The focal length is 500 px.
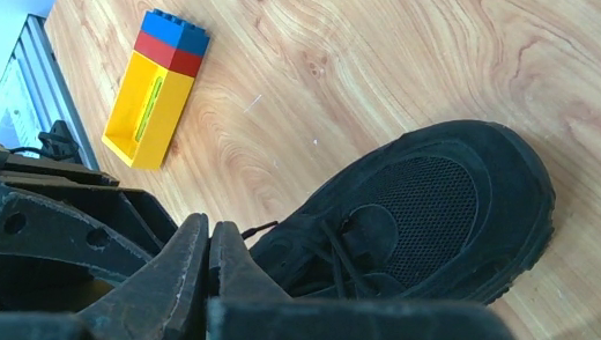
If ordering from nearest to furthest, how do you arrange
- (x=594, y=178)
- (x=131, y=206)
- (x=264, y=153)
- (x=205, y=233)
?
(x=205, y=233) < (x=131, y=206) < (x=594, y=178) < (x=264, y=153)

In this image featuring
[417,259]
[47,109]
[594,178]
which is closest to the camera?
[417,259]

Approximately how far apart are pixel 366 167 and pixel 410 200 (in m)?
0.039

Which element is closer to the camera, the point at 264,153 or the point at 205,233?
the point at 205,233

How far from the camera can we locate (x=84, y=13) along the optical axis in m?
0.585

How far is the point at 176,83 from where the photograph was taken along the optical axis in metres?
0.435

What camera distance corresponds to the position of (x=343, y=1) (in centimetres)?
35.5

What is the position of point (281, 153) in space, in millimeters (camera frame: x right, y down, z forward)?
(-16, -13, 381)

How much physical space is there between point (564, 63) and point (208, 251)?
0.765 feet

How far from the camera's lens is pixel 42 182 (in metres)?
0.173

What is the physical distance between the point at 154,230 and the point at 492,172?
15.5 centimetres

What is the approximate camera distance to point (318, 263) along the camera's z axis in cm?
26.0

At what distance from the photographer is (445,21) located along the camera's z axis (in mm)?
310

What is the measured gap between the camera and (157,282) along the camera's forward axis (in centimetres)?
9.0

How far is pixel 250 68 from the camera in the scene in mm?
406

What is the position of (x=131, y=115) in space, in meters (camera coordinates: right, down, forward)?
(-0.171, -0.055, 0.483)

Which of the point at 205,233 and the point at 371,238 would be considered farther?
the point at 371,238

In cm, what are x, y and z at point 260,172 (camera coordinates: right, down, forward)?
(-3.2, 0.2, 39.2)

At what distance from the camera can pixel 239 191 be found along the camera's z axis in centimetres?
40.5

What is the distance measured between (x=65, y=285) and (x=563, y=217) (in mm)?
242

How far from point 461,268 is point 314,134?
0.157 metres

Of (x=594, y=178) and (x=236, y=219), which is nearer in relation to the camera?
(x=594, y=178)

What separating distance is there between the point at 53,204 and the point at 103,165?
404 mm
